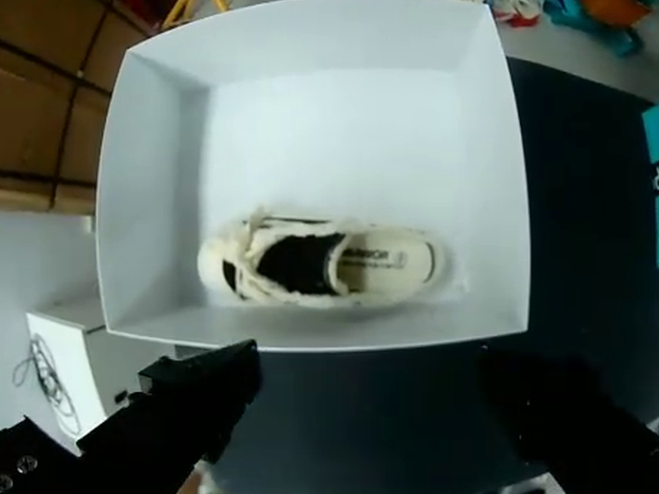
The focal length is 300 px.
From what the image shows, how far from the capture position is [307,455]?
0.360 m

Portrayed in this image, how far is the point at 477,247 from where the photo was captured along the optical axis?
297 mm

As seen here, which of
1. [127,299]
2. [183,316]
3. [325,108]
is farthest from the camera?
[325,108]

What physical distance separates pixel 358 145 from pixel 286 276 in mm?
169

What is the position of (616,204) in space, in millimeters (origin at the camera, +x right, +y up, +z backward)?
(424, 62, -297)

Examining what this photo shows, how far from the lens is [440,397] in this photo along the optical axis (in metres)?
0.336

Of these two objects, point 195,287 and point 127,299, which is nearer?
point 127,299

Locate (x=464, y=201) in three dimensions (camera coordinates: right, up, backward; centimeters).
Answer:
(15.5, 5.2, -32.4)

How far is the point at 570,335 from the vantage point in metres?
0.313

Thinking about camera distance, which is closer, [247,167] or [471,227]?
[471,227]

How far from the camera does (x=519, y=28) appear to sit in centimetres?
98.0

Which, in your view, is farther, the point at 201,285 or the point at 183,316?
the point at 201,285

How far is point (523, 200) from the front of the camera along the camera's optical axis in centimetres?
19.0

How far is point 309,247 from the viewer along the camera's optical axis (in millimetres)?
287

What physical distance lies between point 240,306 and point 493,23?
39.9cm

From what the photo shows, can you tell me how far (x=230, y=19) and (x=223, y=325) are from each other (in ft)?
0.962

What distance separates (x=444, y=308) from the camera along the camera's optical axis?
0.965 ft

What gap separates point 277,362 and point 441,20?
0.424 meters

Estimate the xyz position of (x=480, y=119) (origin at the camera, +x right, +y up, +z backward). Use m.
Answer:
(0.146, 0.127, -0.255)

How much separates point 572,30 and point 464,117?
166.9cm

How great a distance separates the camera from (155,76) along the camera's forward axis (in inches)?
11.23

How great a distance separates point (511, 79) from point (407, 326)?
0.353 metres

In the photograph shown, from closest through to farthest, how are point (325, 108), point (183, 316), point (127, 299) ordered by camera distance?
1. point (127, 299)
2. point (183, 316)
3. point (325, 108)
